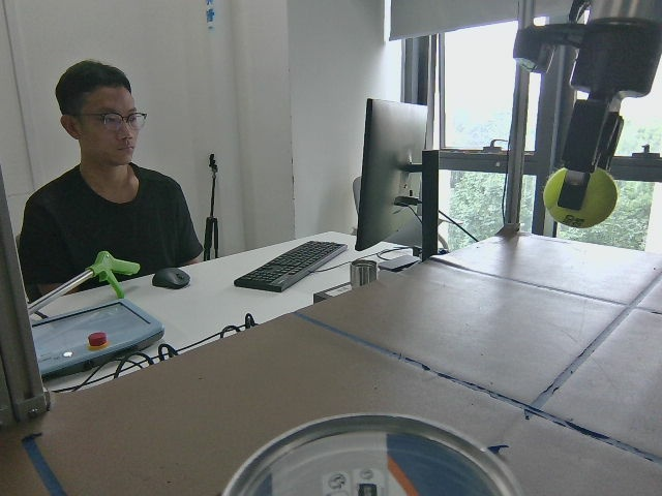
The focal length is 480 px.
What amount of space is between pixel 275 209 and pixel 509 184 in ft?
4.56

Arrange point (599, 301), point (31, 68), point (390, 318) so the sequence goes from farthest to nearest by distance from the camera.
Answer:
point (31, 68)
point (599, 301)
point (390, 318)

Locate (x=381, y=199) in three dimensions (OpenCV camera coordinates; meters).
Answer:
(0.111, -0.114, 1.075)

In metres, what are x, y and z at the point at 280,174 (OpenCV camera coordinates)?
(-0.252, -0.381, 2.387)

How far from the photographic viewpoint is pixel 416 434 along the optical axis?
483 millimetres

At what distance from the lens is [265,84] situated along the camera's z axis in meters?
2.32

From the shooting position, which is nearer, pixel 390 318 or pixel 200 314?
pixel 390 318

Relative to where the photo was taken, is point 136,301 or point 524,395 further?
point 136,301

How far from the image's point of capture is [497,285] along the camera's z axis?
912mm

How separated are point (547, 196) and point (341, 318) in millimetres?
368

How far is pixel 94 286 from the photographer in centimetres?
121.7

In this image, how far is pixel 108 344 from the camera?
2.780ft

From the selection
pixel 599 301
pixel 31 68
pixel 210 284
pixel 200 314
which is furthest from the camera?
pixel 31 68

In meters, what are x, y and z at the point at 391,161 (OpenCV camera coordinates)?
(0.137, -0.204, 1.099)

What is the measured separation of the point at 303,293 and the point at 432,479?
75.6 cm

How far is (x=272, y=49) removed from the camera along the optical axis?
2.25 meters

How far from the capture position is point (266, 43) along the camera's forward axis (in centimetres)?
226.1

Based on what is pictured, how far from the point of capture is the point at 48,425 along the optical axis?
1.656ft

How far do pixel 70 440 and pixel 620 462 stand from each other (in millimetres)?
528

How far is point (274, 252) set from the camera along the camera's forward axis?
1.54 metres

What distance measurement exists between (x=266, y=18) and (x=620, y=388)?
2174 millimetres

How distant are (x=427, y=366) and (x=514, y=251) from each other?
0.63 meters

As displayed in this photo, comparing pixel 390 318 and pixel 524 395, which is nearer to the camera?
pixel 524 395
